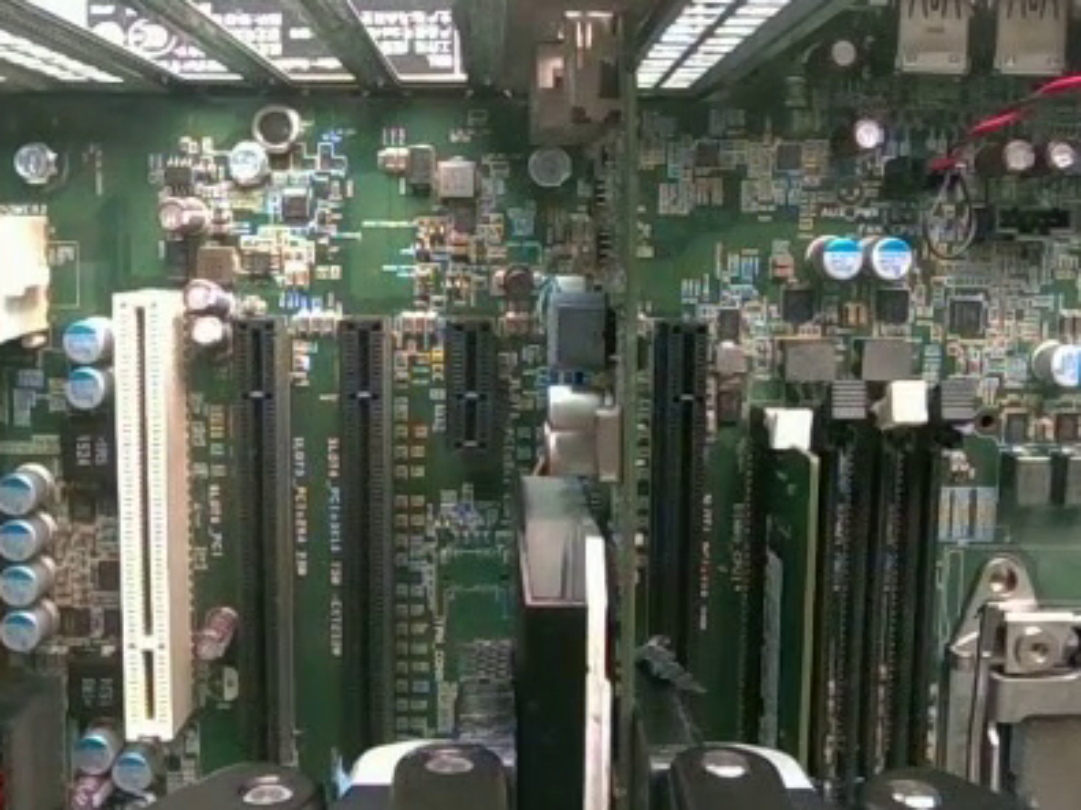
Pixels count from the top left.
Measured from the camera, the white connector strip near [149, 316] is 200 mm away.
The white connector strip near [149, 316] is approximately 13 mm in width.
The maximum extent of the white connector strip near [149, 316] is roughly 86 mm.
